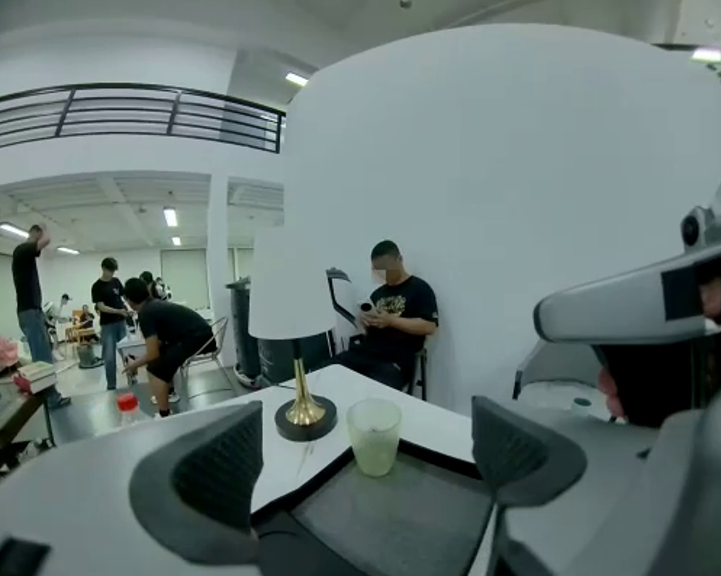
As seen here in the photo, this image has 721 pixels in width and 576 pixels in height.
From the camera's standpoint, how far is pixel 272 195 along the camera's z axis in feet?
10.652

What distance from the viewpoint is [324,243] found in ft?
6.950

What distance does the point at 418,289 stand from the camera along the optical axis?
49.20 inches

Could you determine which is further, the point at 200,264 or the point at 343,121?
the point at 200,264

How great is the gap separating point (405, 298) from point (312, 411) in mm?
943

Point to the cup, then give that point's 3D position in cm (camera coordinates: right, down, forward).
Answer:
(375, 437), at (1.7, 18.7, 24.2)

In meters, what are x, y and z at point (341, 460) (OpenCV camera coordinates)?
(-0.031, 0.272, 0.291)

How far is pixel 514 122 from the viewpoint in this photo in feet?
2.830

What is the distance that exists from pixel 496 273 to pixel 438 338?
532mm

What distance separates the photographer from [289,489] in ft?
0.809

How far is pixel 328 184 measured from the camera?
6.623 ft

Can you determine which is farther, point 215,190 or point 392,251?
point 215,190

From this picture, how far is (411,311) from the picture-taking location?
1.204 m

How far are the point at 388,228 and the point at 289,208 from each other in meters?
1.658

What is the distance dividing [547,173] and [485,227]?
424 millimetres

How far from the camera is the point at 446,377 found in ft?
4.213

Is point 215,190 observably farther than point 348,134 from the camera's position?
Yes

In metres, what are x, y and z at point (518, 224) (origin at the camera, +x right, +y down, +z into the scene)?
(0.792, -0.327, 0.938)
